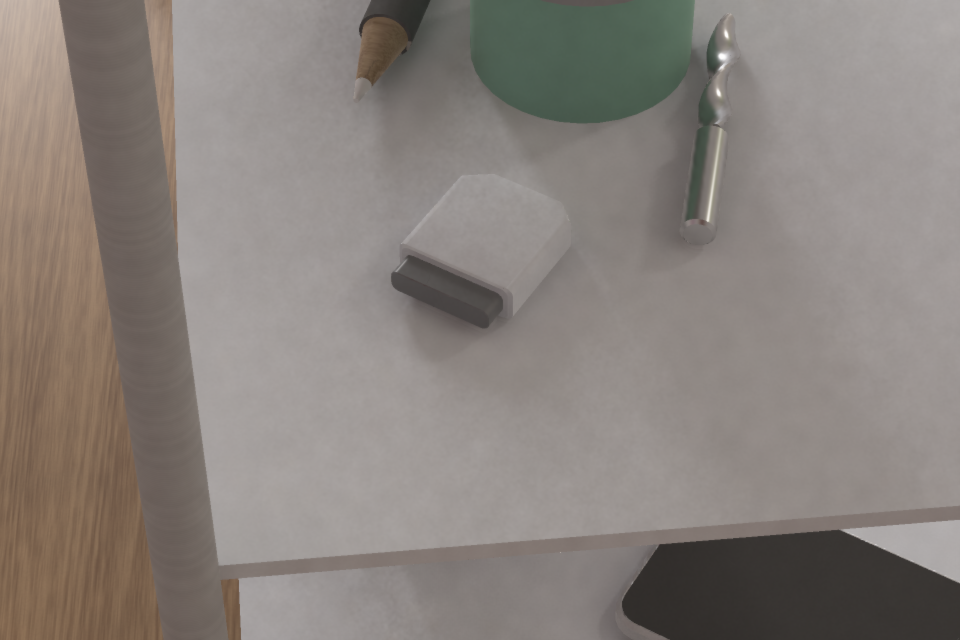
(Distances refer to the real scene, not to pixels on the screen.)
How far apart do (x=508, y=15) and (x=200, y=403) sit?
13.2cm

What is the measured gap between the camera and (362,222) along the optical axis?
63.1 cm

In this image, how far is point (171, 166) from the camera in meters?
1.00

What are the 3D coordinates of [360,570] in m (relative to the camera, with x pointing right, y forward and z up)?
(-0.041, 0.858, -0.086)

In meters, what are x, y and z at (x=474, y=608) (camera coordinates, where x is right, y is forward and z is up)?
(-0.002, 0.847, -0.098)

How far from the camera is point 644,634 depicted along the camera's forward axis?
0.83m

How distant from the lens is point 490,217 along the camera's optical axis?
2.024 feet

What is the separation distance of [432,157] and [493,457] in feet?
0.34

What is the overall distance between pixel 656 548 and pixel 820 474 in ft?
0.93

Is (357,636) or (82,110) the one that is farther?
(357,636)

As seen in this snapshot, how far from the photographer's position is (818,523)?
0.57m

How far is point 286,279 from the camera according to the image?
61.7 centimetres

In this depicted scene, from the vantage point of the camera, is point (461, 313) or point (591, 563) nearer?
point (461, 313)

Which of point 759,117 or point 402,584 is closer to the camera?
point 759,117

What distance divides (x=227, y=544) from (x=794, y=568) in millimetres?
332

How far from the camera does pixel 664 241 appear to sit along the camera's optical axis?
2.054ft

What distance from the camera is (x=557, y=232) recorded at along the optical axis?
61.4 cm
